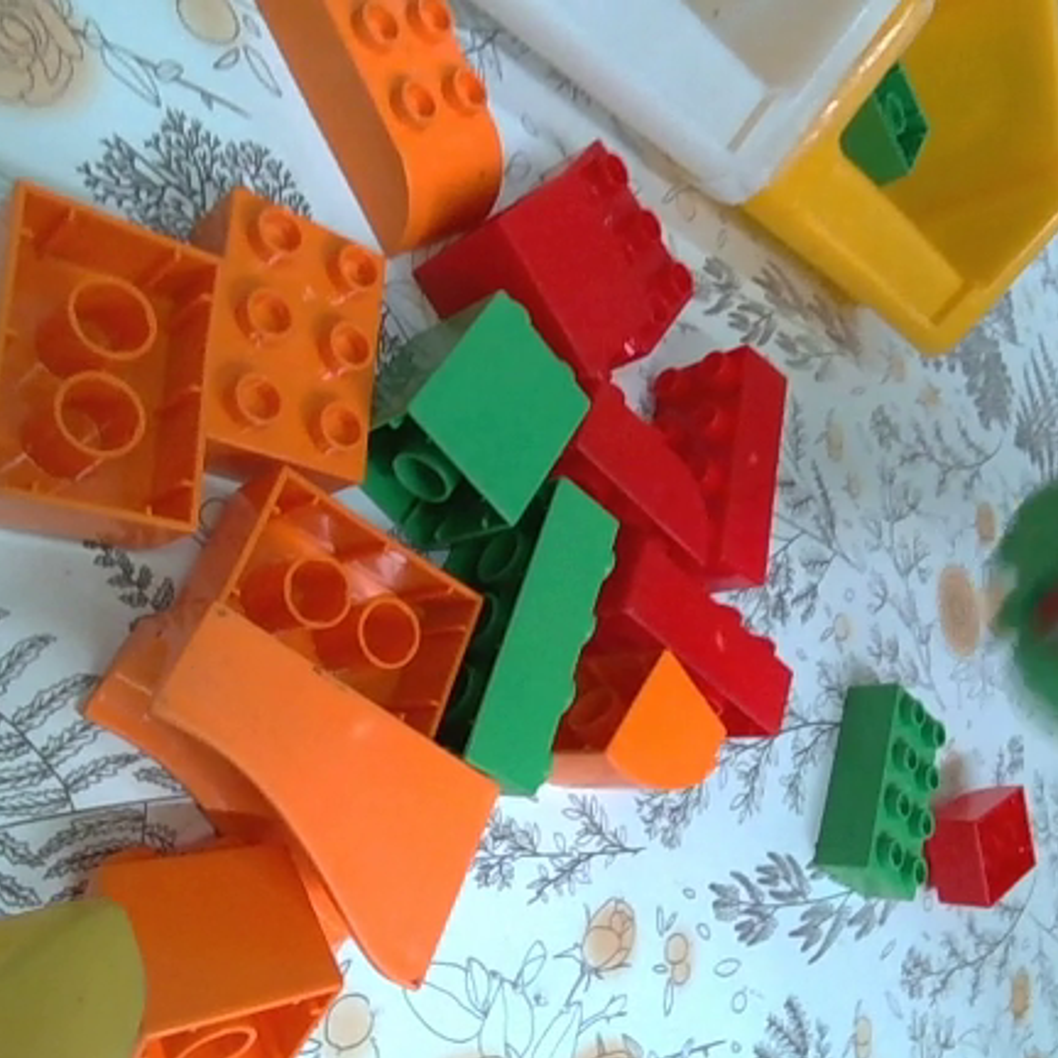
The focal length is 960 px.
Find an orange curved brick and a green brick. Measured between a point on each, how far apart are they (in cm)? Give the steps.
Orange curved brick: pixel (395, 96), depth ≈ 19.5 cm
Green brick: pixel (880, 821), depth ≈ 29.7 cm
Offset in the image plane ≈ 21.7 cm
Depth offset = 29.7 − 19.5 = 10.2 cm
Total distance = √(offset in the image plane² + depth offset²) = √(21.7² + 10.2²) = 24.0 cm
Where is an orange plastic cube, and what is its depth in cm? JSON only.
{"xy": [79, 402], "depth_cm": 14.8}
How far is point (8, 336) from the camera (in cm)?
13.6
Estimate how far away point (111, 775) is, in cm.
15.9
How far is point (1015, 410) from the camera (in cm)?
48.0
